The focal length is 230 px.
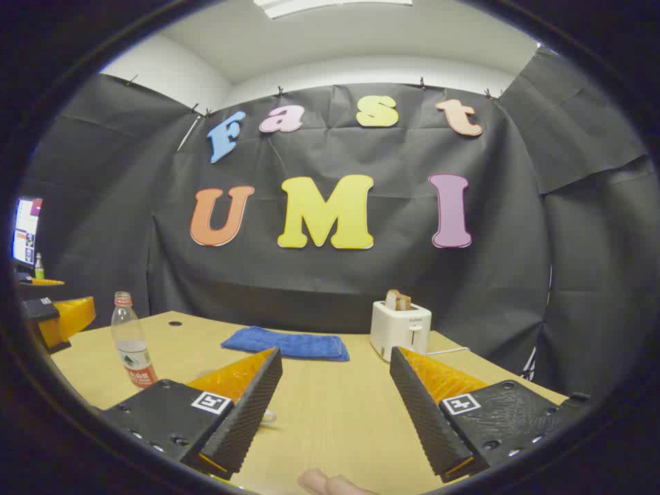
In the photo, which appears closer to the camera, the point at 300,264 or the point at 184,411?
the point at 184,411

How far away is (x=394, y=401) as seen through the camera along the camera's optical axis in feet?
1.081

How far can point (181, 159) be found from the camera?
906 mm

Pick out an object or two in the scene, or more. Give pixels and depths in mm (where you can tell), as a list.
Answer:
- bottle (131, 342)
- towel (286, 343): 624 mm
- toaster (400, 328): 500 mm

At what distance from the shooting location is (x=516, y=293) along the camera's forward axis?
1.932ft

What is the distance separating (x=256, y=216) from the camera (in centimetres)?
88.0

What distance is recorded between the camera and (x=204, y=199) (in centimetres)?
90.9

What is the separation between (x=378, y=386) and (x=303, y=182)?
2.658 feet

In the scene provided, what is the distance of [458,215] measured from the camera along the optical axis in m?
0.682

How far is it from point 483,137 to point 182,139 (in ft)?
4.771

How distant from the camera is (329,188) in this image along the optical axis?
32.85 inches

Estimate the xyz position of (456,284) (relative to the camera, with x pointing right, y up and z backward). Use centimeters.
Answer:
(43.9, -13.4, -68.8)

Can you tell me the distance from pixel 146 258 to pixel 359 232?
964 millimetres

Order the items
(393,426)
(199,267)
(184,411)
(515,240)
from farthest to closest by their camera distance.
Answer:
1. (199,267)
2. (515,240)
3. (393,426)
4. (184,411)

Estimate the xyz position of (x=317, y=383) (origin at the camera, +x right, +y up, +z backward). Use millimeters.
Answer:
(-28, -338, -417)

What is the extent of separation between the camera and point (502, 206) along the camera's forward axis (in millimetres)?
634

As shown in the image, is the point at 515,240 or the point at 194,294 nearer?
the point at 515,240

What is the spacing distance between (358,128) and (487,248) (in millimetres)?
740
